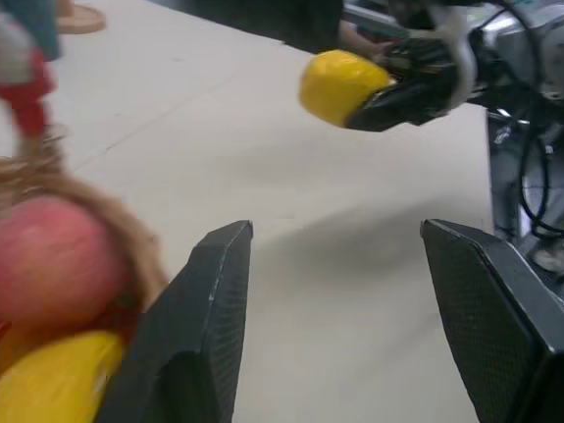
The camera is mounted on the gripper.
In camera coordinates, the lemon at (341, 84) has a depth of 275 millimeters.
The distance between the lens and the spot at pixel (13, 293) is 163 millimeters.
The direct distance between the spot at pixel (230, 245) and the spot at pixel (13, 293) works out to 134 millimeters.
The real-world distance between the spot at pixel (380, 263) and the lemon at (341, 84) is approximately 153 millimeters.
From the lens, the spot at pixel (230, 245) is about 79 millimeters away.
